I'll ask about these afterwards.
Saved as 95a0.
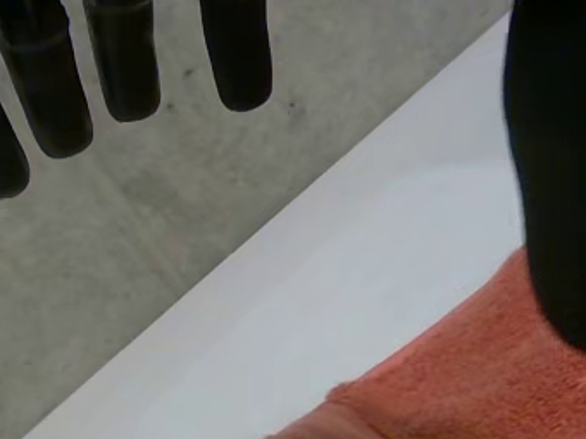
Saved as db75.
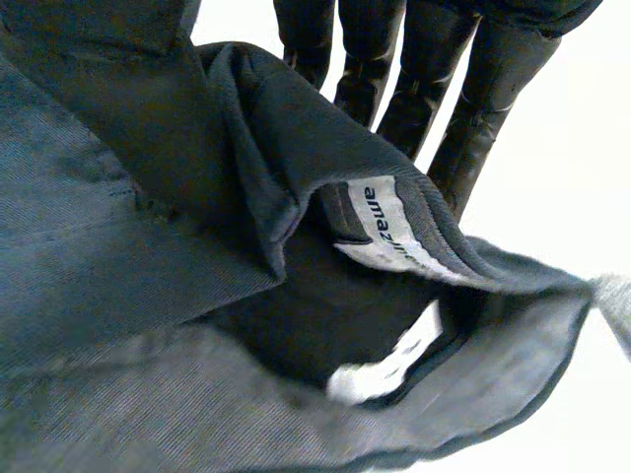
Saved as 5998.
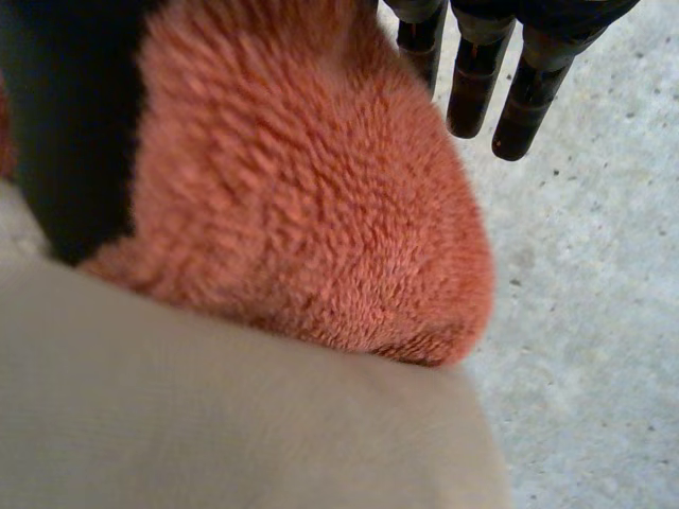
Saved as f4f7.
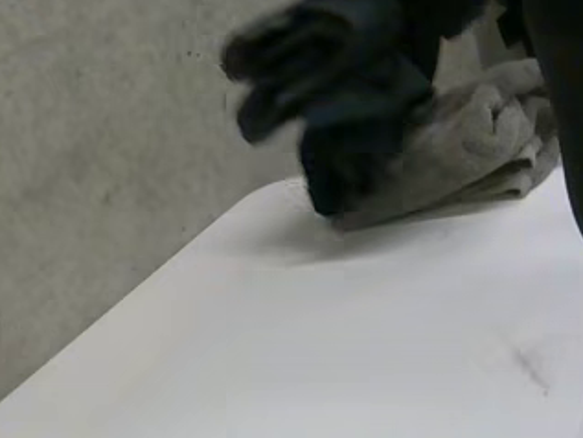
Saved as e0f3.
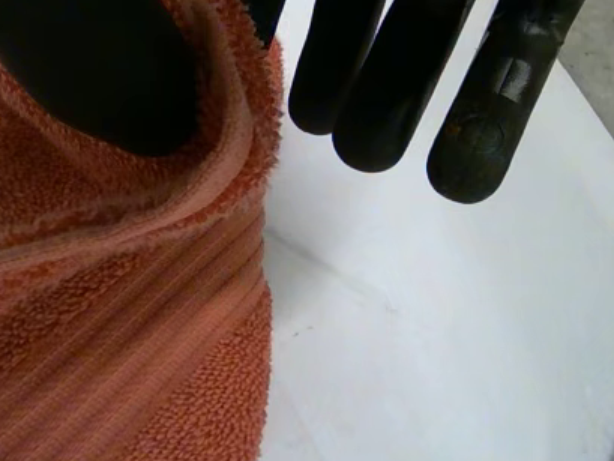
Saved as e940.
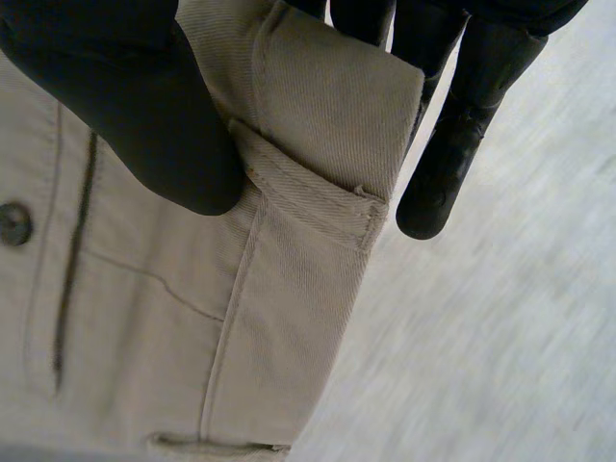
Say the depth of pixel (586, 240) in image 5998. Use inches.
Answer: 20
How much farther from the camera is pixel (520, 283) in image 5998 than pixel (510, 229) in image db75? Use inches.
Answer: 3
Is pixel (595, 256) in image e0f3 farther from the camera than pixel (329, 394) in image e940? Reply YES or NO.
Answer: NO.
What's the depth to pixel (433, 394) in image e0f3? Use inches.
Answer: 9
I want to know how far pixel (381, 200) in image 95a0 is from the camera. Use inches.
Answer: 21
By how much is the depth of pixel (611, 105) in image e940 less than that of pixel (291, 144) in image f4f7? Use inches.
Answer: 19
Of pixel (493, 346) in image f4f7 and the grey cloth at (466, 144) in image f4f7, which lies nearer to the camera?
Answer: pixel (493, 346) in image f4f7
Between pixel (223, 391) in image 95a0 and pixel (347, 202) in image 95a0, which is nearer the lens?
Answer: pixel (223, 391) in image 95a0
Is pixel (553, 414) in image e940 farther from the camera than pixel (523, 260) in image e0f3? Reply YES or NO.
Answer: YES.
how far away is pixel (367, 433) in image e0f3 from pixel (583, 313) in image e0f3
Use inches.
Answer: 8
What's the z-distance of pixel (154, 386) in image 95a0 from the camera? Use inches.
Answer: 19
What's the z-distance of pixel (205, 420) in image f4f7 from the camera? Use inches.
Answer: 20
